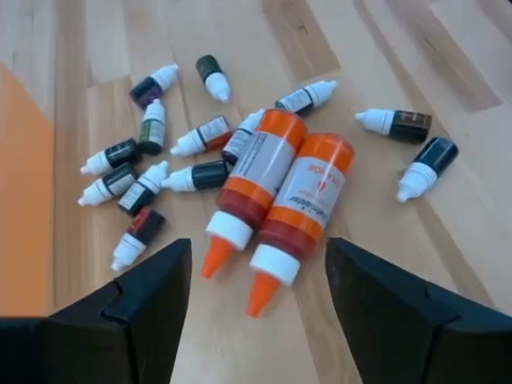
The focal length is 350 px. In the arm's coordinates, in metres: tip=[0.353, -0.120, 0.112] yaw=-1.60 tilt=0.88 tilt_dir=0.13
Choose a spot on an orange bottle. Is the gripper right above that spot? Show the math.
Orange bottle: at (302, 209)
Spot straight below the gripper: (282, 320)
Offset right in the picture ≈ 0.017 m
Offset up in the picture ≈ 0.055 m
Picture right, in the arm's axes = (cos(yaw), sin(yaw)) = (cos(-1.60), sin(-1.60)) = (-0.029, -1.000)
Picture up, in the arm's axes = (-sin(yaw), cos(yaw)) = (1.000, -0.029)
Move = offset right * picture right + offset up * picture up = 0.017 * (-0.029, -1.000) + 0.055 * (1.000, -0.029) = (0.055, -0.019) m
Goal = tip + move = (0.353, -0.120) + (0.055, -0.019) = (0.408, -0.139) m
Length of the move = sqrt(0.055^2 + (-0.019)^2) = 0.058 m
Lined up (within 0.02 m)? 0.058 >= 0.02, so no
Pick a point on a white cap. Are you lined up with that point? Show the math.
White cap: at (420, 176)
Spot straight below the gripper: (282, 320)
Offset right in the picture ≈ 0.093 m
Offset up in the picture ≈ 0.078 m
Picture right, in the arm's axes = (cos(yaw), sin(yaw)) = (cos(-1.60), sin(-1.60)) = (-0.029, -1.000)
Picture up, in the arm's axes = (-sin(yaw), cos(yaw)) = (1.000, -0.029)
Move = offset right * picture right + offset up * picture up = 0.093 * (-0.029, -1.000) + 0.078 * (1.000, -0.029) = (0.075, -0.095) m
Goal = tip + move = (0.353, -0.120) + (0.075, -0.095) = (0.428, -0.215) m
Length of the move = sqrt(0.075^2 + (-0.095)^2) = 0.121 m
Lined up (within 0.02 m)? 0.121 >= 0.02, so no
